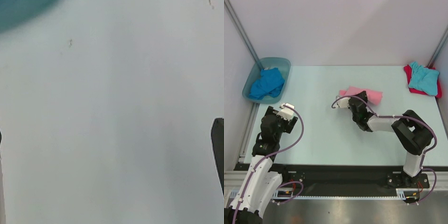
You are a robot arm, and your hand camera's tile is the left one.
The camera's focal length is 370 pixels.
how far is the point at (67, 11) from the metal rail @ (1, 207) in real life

About 8.3in.

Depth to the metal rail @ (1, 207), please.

About 15.1in.

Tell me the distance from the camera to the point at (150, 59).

About 12.5in.

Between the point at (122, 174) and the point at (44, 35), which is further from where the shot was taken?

The point at (44, 35).

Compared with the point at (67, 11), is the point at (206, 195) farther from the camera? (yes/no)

No.

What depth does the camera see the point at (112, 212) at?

About 12.3in.

